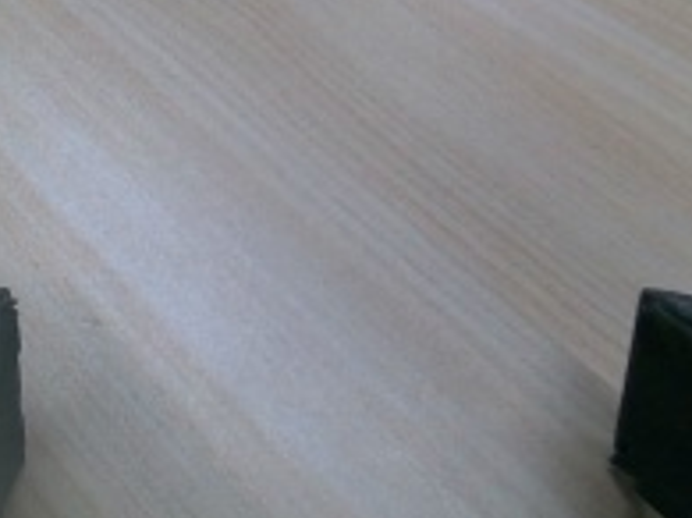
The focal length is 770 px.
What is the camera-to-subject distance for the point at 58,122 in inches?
4.98

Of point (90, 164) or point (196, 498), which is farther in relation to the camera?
point (90, 164)

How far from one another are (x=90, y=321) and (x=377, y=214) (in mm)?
47

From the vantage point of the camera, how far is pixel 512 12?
0.15 meters

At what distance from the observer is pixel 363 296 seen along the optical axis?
0.380 ft

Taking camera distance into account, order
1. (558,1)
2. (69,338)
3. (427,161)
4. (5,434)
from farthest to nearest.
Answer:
(558,1), (427,161), (69,338), (5,434)

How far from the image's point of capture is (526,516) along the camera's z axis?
10.2 centimetres

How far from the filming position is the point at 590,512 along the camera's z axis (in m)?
0.10

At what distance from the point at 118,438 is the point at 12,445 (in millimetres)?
14

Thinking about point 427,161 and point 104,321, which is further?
point 427,161

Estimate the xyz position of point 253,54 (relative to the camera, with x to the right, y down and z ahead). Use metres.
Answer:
(-0.017, -0.036, 0.138)

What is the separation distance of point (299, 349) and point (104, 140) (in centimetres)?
4.9

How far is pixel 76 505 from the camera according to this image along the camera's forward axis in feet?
0.31

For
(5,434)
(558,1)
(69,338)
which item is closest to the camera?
(5,434)

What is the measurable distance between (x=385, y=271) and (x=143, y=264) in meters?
0.04

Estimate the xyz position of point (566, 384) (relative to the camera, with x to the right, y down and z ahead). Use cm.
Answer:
(3.0, 1.8, 11.2)

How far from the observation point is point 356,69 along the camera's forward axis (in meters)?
0.14

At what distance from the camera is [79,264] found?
0.11 m

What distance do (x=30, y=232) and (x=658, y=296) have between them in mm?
88

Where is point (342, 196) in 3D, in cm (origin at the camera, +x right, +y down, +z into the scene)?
(-0.1, -1.0, 12.5)

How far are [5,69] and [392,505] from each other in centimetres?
9.8

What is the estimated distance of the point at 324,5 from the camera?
146 mm
